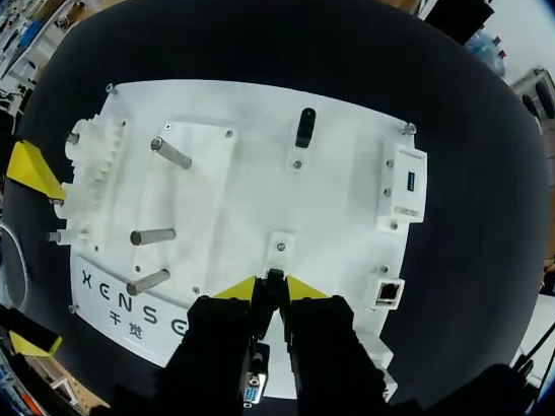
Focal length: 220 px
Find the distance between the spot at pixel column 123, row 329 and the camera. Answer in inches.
5.2 inches
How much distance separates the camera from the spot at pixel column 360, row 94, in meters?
0.152 meters
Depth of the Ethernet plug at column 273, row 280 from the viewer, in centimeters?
11.9 centimeters
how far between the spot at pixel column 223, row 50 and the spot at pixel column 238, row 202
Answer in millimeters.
146 millimeters
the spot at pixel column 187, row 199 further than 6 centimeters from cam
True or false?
true
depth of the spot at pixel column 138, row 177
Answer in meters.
0.142 meters
